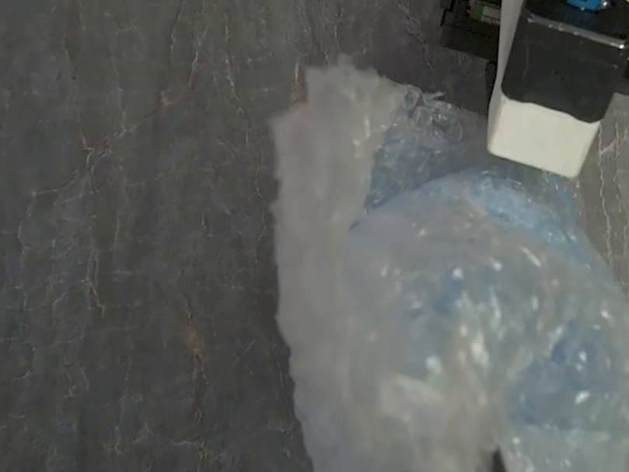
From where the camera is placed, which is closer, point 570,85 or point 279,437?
point 570,85

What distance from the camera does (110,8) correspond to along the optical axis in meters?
0.43

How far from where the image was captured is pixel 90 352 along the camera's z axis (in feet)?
1.39

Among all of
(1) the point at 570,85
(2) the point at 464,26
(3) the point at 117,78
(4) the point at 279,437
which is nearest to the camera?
(1) the point at 570,85

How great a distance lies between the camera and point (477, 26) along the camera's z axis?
7.85 inches

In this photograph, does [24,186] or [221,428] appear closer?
[221,428]

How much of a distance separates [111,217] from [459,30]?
299mm

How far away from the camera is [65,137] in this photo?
438 mm

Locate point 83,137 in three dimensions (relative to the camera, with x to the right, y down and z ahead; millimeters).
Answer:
(-163, -72, 431)

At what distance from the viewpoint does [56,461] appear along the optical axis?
43.1 cm

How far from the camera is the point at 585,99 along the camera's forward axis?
0.13 m

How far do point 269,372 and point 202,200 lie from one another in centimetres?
11.8

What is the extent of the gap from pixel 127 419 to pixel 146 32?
25.4cm

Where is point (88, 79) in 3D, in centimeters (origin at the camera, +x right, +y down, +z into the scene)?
(-16.3, -11.3, 43.2)

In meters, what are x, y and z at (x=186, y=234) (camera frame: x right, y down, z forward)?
(-0.082, -0.004, 0.395)

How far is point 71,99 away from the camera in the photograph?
0.44 meters

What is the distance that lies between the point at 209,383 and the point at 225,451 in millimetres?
41

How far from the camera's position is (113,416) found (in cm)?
41.4

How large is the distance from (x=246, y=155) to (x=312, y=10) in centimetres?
10.5

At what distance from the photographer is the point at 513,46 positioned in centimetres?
13.0

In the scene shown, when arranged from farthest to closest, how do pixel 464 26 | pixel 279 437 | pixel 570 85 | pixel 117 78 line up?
pixel 117 78, pixel 279 437, pixel 464 26, pixel 570 85

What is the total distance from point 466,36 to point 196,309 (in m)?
0.26
